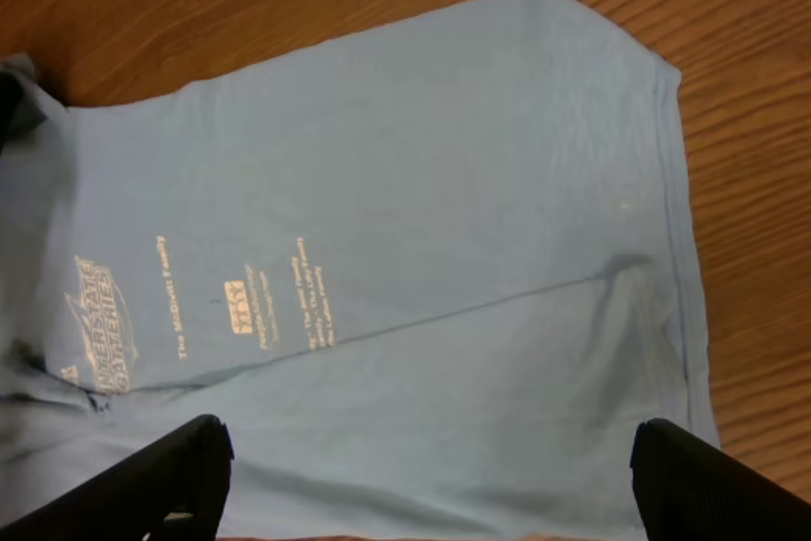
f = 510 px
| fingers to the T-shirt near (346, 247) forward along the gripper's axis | 26.4 centimetres. |
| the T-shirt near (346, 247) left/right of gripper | Left. |
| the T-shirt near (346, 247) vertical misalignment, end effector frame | 7.3 centimetres down. |
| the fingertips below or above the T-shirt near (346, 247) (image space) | Below. |
